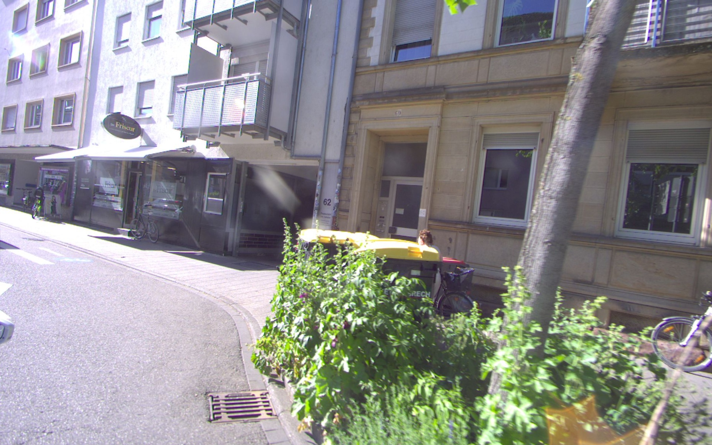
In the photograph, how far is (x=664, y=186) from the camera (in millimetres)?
10143

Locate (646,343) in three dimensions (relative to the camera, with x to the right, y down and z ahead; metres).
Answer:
(4.30, 1.60, 5.45)

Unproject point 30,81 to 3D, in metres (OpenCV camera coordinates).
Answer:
(-17.58, -7.81, 19.67)

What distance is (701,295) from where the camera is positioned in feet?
17.2

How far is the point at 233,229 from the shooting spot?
10.9 meters

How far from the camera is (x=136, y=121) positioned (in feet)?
44.9

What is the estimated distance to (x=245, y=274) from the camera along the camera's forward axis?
8.57 metres

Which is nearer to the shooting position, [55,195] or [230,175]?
[230,175]

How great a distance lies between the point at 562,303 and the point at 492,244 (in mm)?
4899

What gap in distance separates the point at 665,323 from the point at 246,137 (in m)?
9.22

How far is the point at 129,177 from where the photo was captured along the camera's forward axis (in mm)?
13900

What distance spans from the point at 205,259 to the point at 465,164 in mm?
7207

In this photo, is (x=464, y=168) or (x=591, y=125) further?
(x=464, y=168)

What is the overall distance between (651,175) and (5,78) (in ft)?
106

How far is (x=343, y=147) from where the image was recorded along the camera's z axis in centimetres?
850

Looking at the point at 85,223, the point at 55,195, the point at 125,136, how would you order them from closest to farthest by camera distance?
the point at 125,136
the point at 85,223
the point at 55,195

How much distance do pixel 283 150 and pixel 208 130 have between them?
1993mm

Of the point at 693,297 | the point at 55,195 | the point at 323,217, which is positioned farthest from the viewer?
the point at 55,195

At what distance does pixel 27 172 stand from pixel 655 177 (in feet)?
94.2

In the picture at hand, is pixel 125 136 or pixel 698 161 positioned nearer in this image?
pixel 698 161

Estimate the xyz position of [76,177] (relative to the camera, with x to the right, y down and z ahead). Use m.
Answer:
(-12.33, -2.34, 16.05)

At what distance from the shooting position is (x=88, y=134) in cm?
1572

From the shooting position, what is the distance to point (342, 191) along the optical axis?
28.1 feet
